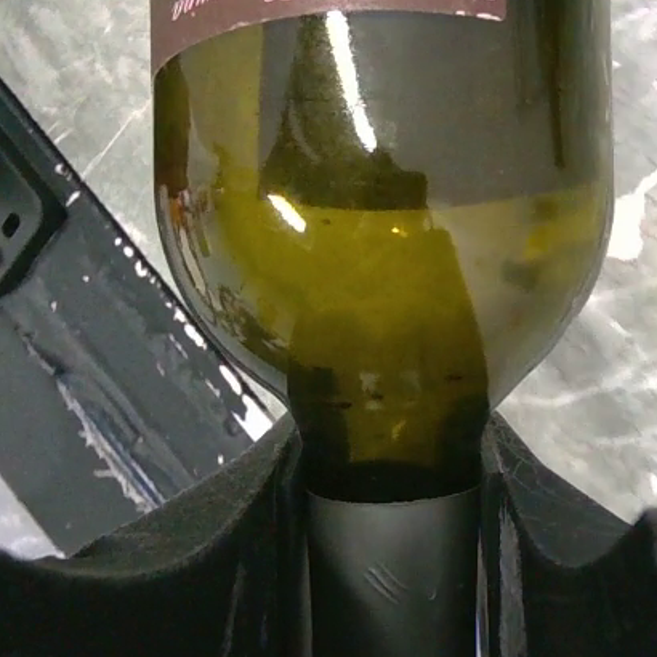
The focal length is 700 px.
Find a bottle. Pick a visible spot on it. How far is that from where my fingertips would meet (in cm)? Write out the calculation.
Where the fingertips would meet: at (405, 425), depth ≈ 14.9 cm
Bottle: at (383, 140), depth ≈ 9.7 cm
Forward = object depth - fingertip depth = 9.7 - 14.9 = -5.2 cm
Right of the fingertips ≈ -0.1 cm
Down from the fingertips ≈ -4.6 cm
Total distance = sqrt(forward^2 + right^2 + down^2) = sqrt((-5.2)^2 + (-0.1)^2 + (-4.6)^2) = 6.9 cm
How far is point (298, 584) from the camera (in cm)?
11.2
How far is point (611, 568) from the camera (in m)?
0.041
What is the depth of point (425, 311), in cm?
10.5
